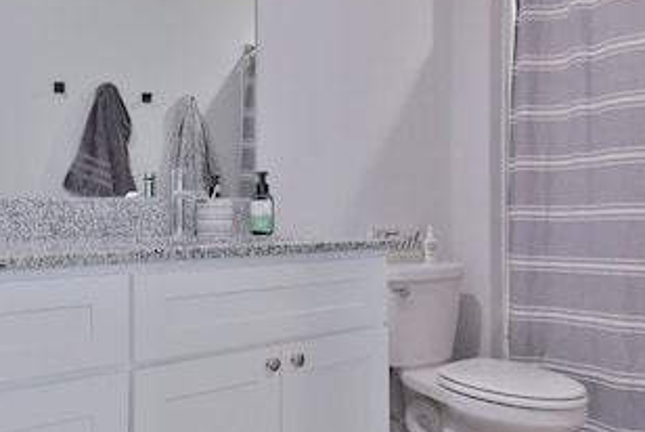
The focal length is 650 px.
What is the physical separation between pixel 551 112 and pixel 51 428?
1.98m

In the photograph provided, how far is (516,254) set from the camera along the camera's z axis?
8.11 ft

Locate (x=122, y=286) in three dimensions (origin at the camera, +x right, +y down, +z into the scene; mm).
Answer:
(-362, 125, 1165)

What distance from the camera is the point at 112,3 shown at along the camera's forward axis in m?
1.70

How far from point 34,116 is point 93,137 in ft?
0.50

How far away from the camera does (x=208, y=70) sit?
1869 millimetres

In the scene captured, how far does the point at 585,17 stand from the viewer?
7.54 ft

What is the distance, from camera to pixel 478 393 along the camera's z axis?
6.33 ft

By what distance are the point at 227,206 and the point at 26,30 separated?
0.67 meters

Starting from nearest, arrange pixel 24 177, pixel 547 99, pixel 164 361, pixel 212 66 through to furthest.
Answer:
pixel 164 361 < pixel 24 177 < pixel 212 66 < pixel 547 99

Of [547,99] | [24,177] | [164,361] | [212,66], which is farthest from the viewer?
[547,99]

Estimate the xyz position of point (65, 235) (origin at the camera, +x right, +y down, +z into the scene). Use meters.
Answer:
(-0.64, 0.05, 1.59)

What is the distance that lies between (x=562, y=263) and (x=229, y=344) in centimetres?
147

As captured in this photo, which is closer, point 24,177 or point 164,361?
point 164,361

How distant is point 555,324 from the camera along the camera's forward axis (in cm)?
237

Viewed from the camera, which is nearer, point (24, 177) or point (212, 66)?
point (24, 177)

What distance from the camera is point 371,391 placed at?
5.27ft

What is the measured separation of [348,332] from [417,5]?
1.44 metres

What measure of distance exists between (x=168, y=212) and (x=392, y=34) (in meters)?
1.11

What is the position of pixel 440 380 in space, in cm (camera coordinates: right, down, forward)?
(37, 51, 207)

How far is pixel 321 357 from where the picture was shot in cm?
149

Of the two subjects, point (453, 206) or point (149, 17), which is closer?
point (149, 17)

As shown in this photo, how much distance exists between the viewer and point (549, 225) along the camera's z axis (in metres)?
2.39
